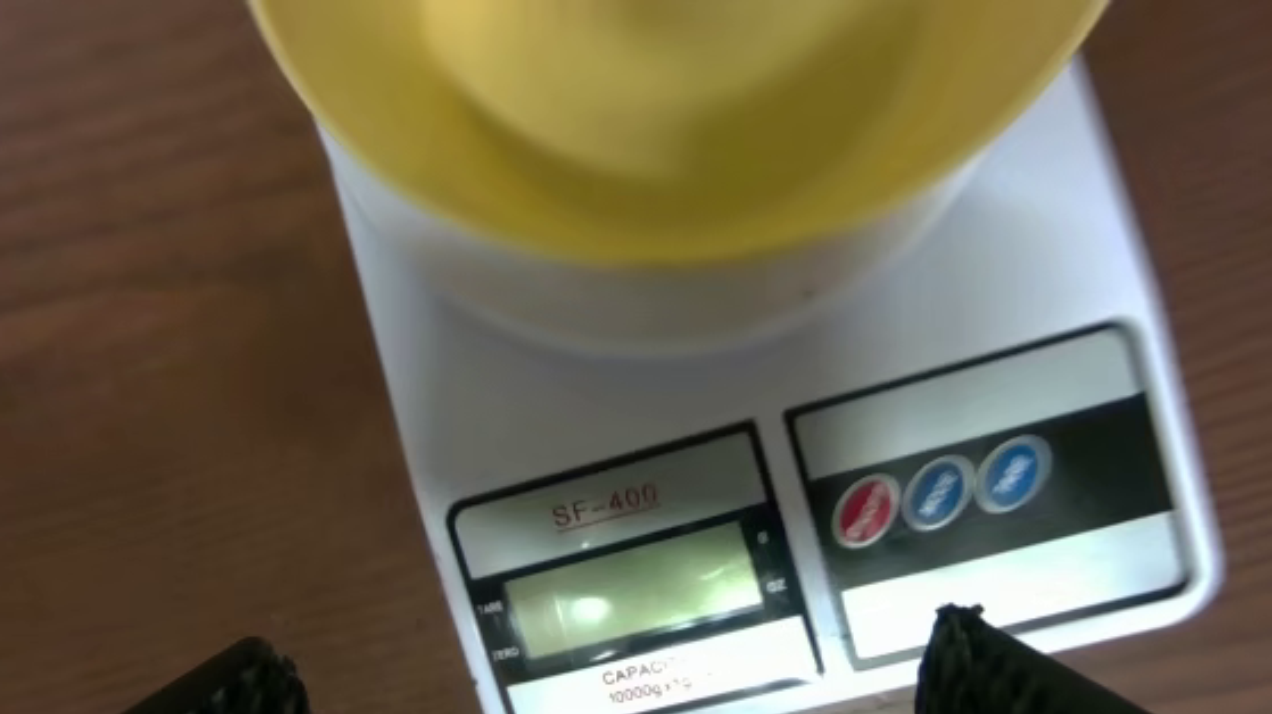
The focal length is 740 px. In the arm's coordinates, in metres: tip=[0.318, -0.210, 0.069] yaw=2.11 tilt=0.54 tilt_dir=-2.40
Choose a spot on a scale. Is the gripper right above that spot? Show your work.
Scale: pixel (783, 512)
Going straight down, the gripper lands at: (634, 594)
Gap right in the image ≈ 0.030 m
Gap up in the image ≈ 0.017 m
Image right, in the arm's axes = (cos(yaw), sin(yaw)) = (cos(2.11), sin(2.11)) = (-0.513, 0.858)
Image up, in the arm's axes = (-sin(yaw), cos(yaw)) = (-0.858, -0.513)
Move = gap right × image right + gap up × image up = 0.030 × (-0.513, 0.858) + 0.017 × (-0.858, -0.513) = (-0.030, 0.017) m
Target = tip + move = (0.318, -0.210) + (-0.030, 0.017) = (0.288, -0.193) m
Length of the move = √((-0.030)² + 0.017²) = 0.034 m
Lined up (within 0.02 m)? 0.034 ≥ 0.02, so no
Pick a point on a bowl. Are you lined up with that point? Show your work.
Bowl: pixel (665, 137)
Going straight down, the gripper lands at: (634, 594)
Gap right in the image ≈ 0.007 m
Gap up in the image ≈ 0.086 m
Image right, in the arm's axes = (cos(yaw), sin(yaw)) = (cos(2.11), sin(2.11)) = (-0.513, 0.858)
Image up, in the arm's axes = (-sin(yaw), cos(yaw)) = (-0.858, -0.513)
Move = gap right × image right + gap up × image up = 0.007 × (-0.513, 0.858) + 0.086 × (-0.858, -0.513) = (-0.077, -0.038) m
Target = tip + move = (0.318, -0.210) + (-0.077, -0.038) = (0.241, -0.248) m
Length of the move = √((-0.077)² + (-0.038)²) = 0.086 m
Lined up (within 0.02 m)? 0.086 ≥ 0.02, so no
